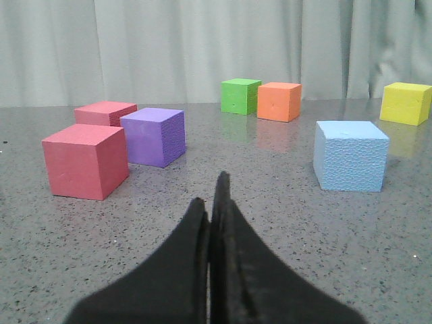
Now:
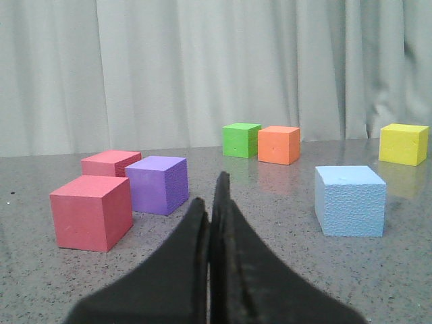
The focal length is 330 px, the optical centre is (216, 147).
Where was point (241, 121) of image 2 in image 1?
[240, 77]
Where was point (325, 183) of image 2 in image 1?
[326, 137]
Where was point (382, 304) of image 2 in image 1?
[378, 254]
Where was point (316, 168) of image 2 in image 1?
[318, 123]
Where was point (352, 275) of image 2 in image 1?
[349, 226]
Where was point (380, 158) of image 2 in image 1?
[381, 118]
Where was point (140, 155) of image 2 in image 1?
[135, 107]
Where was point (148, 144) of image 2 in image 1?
[144, 98]
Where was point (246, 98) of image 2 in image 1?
[247, 53]
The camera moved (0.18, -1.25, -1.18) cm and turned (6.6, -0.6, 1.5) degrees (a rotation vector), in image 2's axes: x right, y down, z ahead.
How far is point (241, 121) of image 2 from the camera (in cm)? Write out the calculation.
Same point in image 1: (240, 77)
Lens distortion: small
Without the rotation = (240, 77) rotated by (-6.6, 0.6, -1.5) degrees = (242, 115)
Shift in y = 115 - 121 = -6 px, too small to triangulate
Estimated depth ≈ 77.7 cm
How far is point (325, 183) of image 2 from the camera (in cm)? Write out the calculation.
Same point in image 1: (326, 137)
Lens distortion: small
Without the rotation = (326, 137) rotated by (-6.6, 0.6, -1.5) degrees = (330, 172)
Shift in y = 172 - 183 = -11 px
Pixels from centre = 172 - 147 = 25 px
Depth = (focal length × move down - pixels from centre × move ahead) / shift = (330 × (-1.25) - 25 × (-1.18)) / (-11) = (-412.5 - (-29.5)) / (-11) = -383 / (-11) = 34.8 cm
